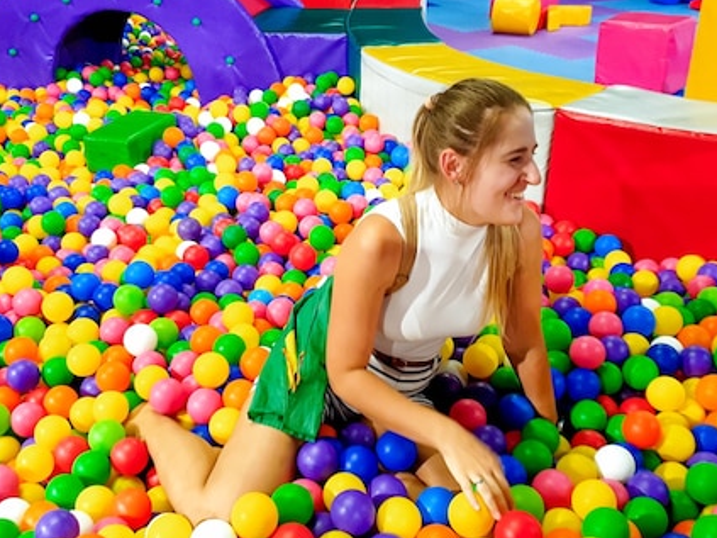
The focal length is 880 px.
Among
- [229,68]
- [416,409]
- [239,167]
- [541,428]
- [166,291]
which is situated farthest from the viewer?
[229,68]

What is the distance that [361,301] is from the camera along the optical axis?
1.19 metres

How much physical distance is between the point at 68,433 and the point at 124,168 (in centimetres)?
132

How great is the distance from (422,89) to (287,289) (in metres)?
0.85

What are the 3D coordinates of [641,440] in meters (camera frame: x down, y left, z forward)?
(0.28, -0.47, 1.47)

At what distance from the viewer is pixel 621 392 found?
1673 millimetres

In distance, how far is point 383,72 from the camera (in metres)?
2.73

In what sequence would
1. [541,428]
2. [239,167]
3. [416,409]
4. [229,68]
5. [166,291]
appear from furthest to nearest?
1. [229,68]
2. [239,167]
3. [166,291]
4. [541,428]
5. [416,409]

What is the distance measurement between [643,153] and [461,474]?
119 centimetres

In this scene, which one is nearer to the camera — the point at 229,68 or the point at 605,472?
the point at 605,472

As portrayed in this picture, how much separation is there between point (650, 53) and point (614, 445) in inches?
93.1

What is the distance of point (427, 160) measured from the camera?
122 cm

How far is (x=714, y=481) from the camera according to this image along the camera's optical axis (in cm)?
133

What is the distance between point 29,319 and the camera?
1791 millimetres

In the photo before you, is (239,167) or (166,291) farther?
(239,167)

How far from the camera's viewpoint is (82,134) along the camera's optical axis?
296 cm

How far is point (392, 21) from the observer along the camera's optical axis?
3237 millimetres

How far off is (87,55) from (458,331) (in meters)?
2.81

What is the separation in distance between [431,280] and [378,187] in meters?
1.23

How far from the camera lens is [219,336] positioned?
172 centimetres

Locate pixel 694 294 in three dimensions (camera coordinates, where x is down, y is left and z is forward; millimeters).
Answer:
(56, -743, 1972)

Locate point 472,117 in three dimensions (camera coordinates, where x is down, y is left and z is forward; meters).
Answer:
(-0.20, -0.15, 1.14)

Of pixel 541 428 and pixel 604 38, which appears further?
pixel 604 38
